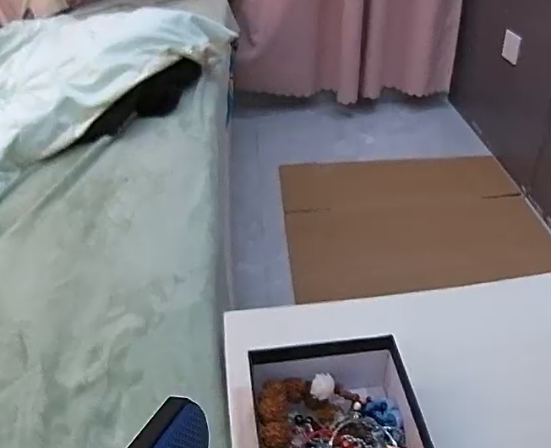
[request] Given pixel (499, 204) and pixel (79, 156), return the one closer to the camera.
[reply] Pixel (79, 156).
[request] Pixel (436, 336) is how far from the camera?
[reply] 16.8 in.
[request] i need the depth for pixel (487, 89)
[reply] 61.1 in.
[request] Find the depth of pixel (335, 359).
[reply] 14.3 in.
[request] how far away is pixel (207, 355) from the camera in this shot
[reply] 17.3 in.
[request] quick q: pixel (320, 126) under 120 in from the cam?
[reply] Yep.
